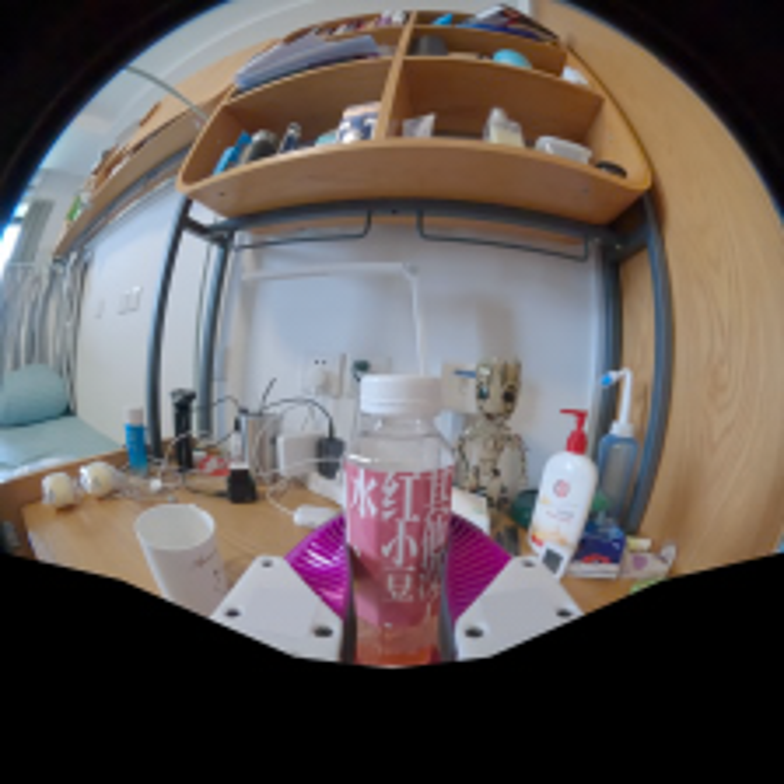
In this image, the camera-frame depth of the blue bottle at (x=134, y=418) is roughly 36 centimeters.
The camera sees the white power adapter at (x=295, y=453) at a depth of 48 centimeters.
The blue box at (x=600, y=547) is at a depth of 29 centimeters.
